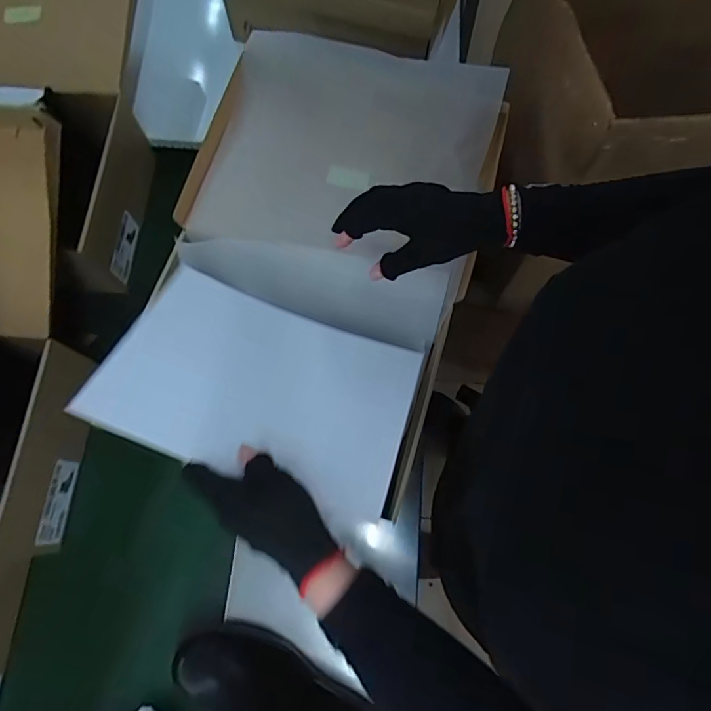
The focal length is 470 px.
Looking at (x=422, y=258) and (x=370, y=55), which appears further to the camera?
(x=370, y=55)

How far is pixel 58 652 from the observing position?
571 mm

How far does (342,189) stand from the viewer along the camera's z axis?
1.891 feet

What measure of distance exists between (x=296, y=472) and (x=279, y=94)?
17.91 inches

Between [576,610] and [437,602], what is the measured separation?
5.18 inches

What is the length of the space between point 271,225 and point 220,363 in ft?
0.602

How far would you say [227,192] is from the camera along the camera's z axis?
1.892 ft

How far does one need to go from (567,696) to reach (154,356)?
0.515 m

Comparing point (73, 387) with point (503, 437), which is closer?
point (503, 437)

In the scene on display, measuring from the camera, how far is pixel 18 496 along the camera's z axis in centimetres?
57.9

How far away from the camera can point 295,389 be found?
1.741 ft

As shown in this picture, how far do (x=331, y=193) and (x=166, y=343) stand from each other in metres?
0.265

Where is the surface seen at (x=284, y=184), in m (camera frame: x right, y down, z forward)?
(-0.088, -0.211, 0.580)

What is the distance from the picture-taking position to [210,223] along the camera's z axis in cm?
57.2

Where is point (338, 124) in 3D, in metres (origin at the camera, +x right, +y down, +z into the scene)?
(-0.021, -0.281, 0.571)

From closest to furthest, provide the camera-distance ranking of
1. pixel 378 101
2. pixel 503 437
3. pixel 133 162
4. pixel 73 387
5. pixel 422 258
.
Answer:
pixel 422 258
pixel 503 437
pixel 378 101
pixel 73 387
pixel 133 162

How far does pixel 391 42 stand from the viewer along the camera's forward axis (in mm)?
726

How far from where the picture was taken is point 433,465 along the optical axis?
1.677 feet

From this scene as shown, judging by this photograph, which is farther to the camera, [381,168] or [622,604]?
[381,168]

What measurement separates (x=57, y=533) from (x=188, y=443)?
250 mm

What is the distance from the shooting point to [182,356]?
1.697 ft

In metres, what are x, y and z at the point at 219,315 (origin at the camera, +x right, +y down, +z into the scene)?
(-0.151, -0.044, 0.521)

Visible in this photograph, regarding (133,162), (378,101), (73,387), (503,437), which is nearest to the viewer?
(503,437)
